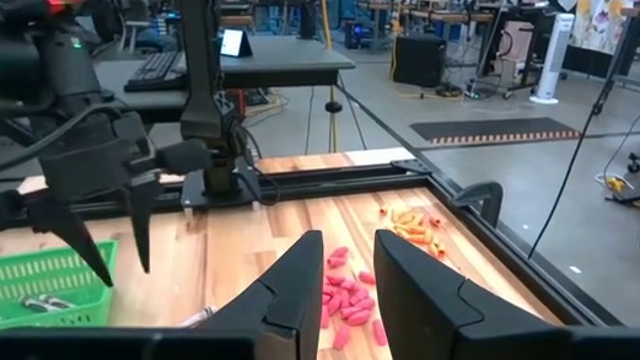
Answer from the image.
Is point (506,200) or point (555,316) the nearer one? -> point (555,316)
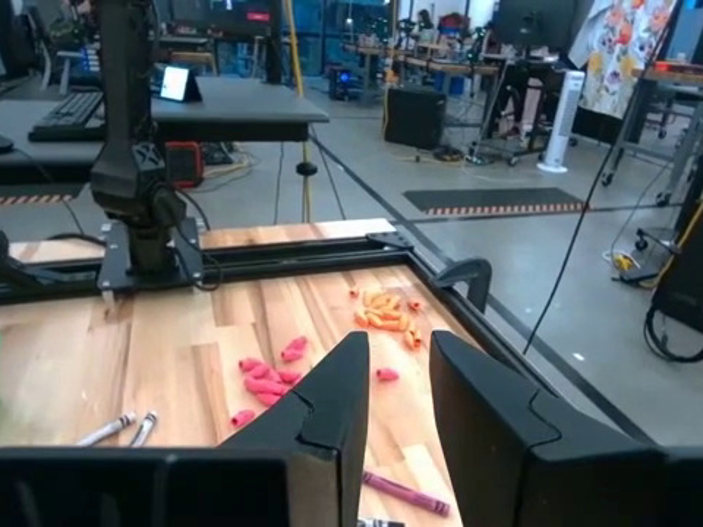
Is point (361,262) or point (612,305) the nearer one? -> point (361,262)
